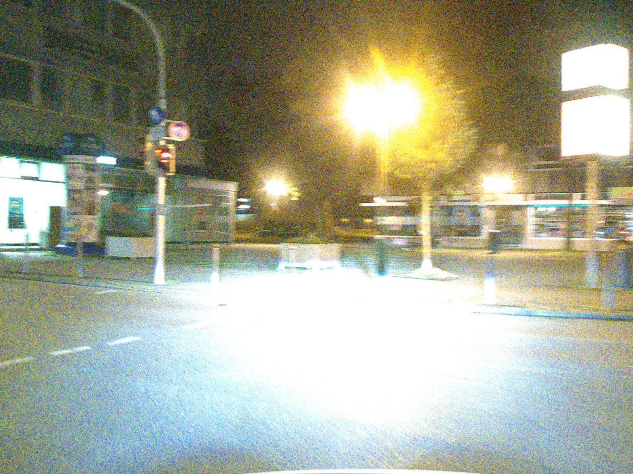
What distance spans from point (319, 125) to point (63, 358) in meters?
31.9

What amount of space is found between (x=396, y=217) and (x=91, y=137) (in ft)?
77.6

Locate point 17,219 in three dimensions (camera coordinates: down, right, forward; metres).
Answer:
(-0.68, -11.79, 25.58)

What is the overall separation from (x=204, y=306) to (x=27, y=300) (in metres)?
3.33

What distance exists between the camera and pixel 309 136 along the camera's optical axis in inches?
1409

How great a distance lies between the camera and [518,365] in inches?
272

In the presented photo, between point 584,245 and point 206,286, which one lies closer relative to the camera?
point 206,286

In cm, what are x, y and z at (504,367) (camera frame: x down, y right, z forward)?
(134, 201, 679)

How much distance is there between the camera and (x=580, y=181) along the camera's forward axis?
35034mm

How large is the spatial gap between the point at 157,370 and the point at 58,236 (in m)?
21.5

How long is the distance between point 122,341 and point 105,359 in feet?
2.96

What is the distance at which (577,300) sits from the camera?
11.7 m

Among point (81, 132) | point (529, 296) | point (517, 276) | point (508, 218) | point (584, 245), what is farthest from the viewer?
point (508, 218)

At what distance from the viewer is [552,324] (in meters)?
9.55

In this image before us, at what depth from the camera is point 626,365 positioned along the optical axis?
6862mm

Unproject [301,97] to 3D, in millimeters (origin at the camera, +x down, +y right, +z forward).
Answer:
(-6965, -776, 33382)

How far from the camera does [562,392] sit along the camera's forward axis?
5861 millimetres

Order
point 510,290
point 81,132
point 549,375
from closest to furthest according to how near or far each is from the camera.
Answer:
point 549,375 < point 510,290 < point 81,132

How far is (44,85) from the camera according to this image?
101 feet

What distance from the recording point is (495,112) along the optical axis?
30.6m

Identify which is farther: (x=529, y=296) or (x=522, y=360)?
(x=529, y=296)

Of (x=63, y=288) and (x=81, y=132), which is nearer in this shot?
(x=63, y=288)

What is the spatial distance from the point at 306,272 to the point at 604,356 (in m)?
10.4
